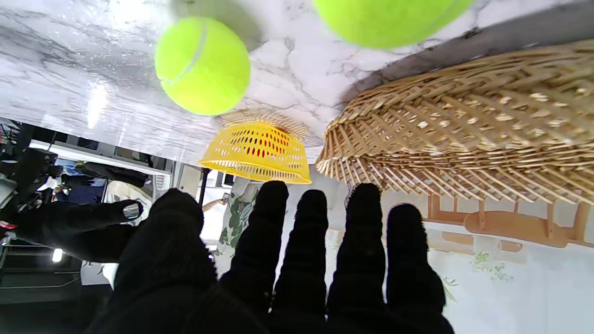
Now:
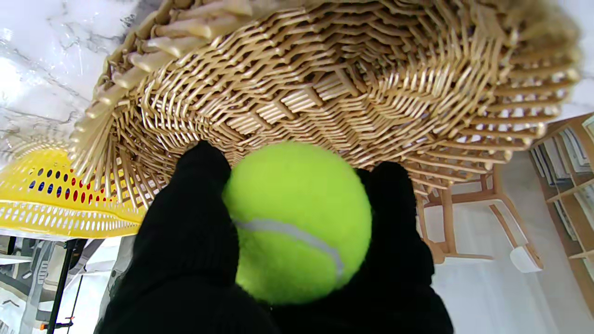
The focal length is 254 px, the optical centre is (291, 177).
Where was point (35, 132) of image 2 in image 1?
[257, 112]
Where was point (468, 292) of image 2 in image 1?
[584, 280]
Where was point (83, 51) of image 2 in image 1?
[339, 76]
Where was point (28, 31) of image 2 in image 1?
[311, 66]
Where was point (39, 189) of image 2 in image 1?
[260, 154]
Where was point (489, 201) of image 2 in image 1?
out of view
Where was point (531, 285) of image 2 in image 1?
out of view
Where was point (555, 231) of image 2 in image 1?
out of view
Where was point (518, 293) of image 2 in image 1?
out of view
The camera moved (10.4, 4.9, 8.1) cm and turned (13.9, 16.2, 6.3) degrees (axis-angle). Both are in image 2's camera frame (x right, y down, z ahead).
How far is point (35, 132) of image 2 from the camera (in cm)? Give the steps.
In image 1: (257, 112)
Lens distortion: small
Corrected for the turn = (257, 112) rotated by (-13.9, -16.2, -6.3) degrees = (177, 181)
Disparity in x = 177 - 35 = 142 px
Pixels from centre = 177 - 291 = -114 px
Depth = (focal length · move right - pixels from centre · move ahead) / disparity = (254 · 10.4 - (-114) · 8.1) / 142 = (2641.6 - (-923.4)) / 142 = 3565 / 142 = 25.1 cm
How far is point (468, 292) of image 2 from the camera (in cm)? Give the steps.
In image 1: (584, 280)
Lens distortion: too large to triangulate
Estimated depth ≈ 47.7 cm
